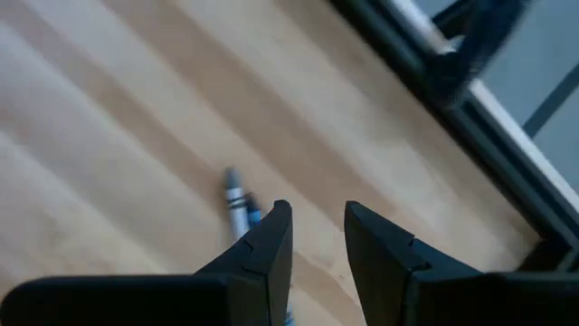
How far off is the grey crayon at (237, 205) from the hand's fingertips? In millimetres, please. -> around 77 millimetres
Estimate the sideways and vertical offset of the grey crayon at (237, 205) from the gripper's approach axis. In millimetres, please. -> left: 45 millimetres; down: 27 millimetres
